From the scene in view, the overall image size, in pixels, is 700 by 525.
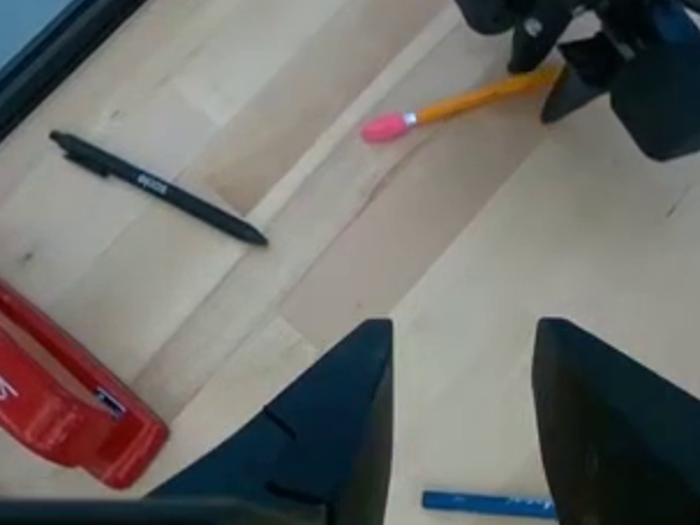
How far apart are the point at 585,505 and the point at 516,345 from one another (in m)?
0.288

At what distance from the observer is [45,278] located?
1.371 ft

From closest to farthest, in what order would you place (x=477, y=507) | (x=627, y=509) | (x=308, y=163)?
1. (x=627, y=509)
2. (x=477, y=507)
3. (x=308, y=163)

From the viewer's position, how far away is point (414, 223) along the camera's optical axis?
1.285 ft

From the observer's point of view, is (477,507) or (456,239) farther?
(456,239)

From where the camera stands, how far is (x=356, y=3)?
1.423 feet

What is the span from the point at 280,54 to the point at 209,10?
0.056 metres

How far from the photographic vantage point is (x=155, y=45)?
0.448 meters

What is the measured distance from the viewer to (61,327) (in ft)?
1.337

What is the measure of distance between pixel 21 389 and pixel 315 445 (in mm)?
305

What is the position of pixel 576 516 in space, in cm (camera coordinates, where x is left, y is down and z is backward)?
(-2.7, 3.0, -8.7)

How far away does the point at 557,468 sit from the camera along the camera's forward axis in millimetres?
93

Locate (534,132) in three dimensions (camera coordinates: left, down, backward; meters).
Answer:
(-0.100, -0.070, -0.394)

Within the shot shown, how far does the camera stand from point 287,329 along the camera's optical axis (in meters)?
0.388

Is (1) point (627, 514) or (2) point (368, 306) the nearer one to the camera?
(1) point (627, 514)

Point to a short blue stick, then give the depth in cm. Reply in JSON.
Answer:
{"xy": [490, 503], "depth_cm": 34.4}

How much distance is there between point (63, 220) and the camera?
1.397 feet

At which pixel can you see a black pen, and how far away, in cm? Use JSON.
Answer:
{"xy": [160, 181], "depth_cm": 41.7}
